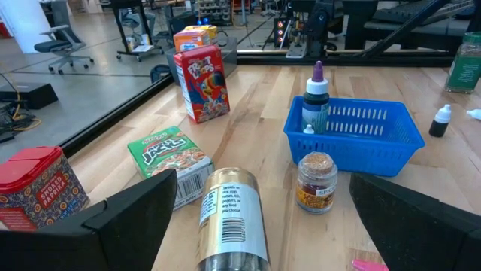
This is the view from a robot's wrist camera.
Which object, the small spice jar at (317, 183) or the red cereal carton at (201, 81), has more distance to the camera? The red cereal carton.
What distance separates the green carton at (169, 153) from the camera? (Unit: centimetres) 35.0 centimetres.
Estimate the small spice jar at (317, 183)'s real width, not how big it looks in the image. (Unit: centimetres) 4.4 centimetres.
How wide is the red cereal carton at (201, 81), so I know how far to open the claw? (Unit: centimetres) 8.8 centimetres.
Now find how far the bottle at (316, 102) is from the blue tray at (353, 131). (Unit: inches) 4.1 inches.
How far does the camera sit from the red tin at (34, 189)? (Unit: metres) 0.249 metres.
